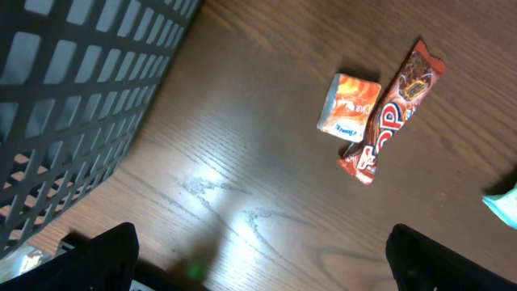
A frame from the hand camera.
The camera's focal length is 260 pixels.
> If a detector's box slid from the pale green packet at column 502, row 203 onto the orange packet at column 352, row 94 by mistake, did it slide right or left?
left
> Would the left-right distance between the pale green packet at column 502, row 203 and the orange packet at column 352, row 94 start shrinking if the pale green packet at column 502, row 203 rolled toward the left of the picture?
yes
